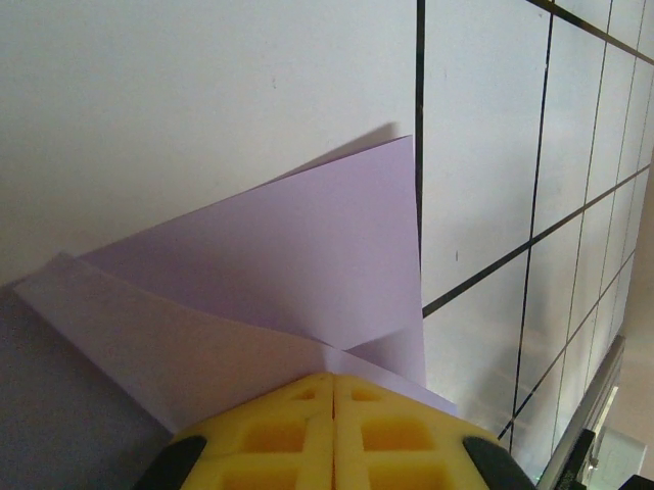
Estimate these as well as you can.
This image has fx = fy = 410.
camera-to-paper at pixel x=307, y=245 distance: 8.5 cm
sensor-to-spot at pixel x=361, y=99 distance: 9.0 cm
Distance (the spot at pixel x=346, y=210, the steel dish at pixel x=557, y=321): Steel dish not visible
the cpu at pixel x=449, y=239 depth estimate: Not in view
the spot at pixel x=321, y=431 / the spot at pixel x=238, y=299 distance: 2.7 cm
